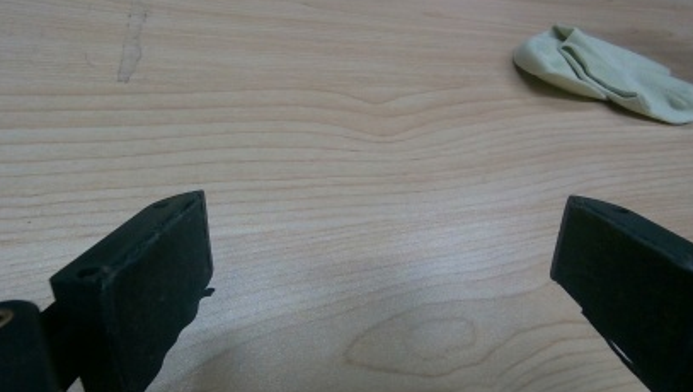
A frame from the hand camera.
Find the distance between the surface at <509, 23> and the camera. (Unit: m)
0.295 meters
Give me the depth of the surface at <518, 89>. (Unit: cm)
22.8 centimeters
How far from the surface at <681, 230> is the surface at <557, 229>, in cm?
6.7 centimeters
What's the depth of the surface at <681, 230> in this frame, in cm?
17.0 centimeters
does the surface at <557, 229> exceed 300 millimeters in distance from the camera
no
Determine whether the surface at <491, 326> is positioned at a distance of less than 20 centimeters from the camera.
yes
